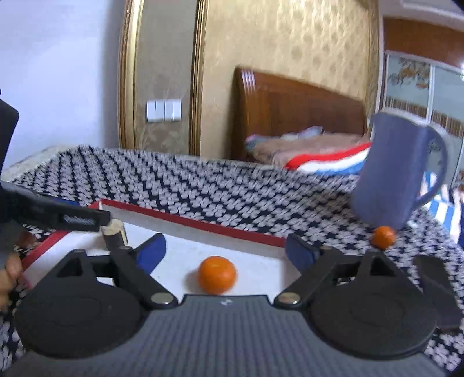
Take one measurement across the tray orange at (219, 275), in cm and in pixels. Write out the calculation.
Real size: about 4.2 cm
Endpoints: (197, 275), (237, 275)
Apparent size = 237 - 197 = 40 px
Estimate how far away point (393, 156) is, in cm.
31.6
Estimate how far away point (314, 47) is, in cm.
137.4
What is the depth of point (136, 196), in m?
0.406
